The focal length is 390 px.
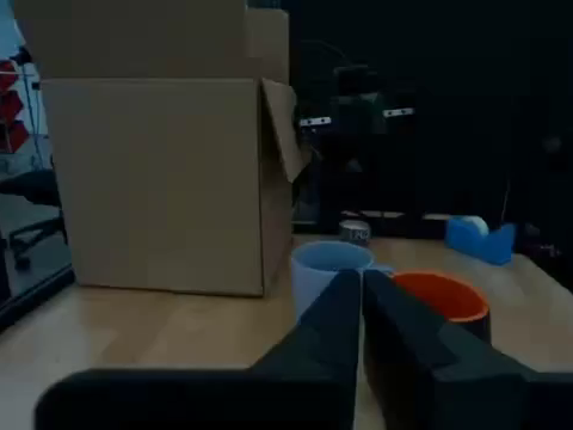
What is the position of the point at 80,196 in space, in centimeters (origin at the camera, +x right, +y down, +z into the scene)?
(-25.2, -2.3, 50.0)

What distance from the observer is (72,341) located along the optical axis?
16.78 inches

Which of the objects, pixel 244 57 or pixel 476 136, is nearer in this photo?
pixel 244 57

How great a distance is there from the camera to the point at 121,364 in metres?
0.39

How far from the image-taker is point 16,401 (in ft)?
1.13

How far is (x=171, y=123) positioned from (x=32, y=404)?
0.976 feet

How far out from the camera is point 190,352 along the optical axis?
406mm

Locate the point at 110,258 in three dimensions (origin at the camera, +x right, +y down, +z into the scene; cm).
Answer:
(-22.5, 5.6, 52.0)

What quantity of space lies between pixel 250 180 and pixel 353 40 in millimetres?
547

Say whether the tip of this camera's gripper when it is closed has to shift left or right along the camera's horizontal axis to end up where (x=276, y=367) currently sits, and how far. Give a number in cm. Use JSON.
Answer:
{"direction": "left", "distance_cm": 2.2}

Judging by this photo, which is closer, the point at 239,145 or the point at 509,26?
the point at 239,145

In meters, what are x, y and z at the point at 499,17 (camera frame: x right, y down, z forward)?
(0.449, -0.417, 0.773)

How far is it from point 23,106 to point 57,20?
352.5 centimetres

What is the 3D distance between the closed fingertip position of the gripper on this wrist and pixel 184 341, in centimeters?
36.0

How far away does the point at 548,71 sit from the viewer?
0.76m

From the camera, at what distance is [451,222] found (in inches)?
27.42

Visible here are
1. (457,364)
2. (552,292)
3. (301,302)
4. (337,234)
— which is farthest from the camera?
(337,234)

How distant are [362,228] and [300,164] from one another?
0.22m

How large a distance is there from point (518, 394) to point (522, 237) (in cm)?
83.6

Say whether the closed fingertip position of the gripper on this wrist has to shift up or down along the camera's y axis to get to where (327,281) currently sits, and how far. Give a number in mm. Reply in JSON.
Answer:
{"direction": "down", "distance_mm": 43}

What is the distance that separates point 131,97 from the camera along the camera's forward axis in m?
0.45

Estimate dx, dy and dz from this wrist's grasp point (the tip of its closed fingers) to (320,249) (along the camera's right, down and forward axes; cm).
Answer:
(1.8, 1.8, 32.4)

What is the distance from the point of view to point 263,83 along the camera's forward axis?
42.7 cm

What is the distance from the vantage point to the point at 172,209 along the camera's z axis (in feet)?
1.59

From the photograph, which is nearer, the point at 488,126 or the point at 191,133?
the point at 191,133

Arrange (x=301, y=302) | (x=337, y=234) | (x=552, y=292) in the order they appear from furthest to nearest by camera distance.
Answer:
(x=337, y=234)
(x=552, y=292)
(x=301, y=302)

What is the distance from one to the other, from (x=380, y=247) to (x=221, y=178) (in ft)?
1.12
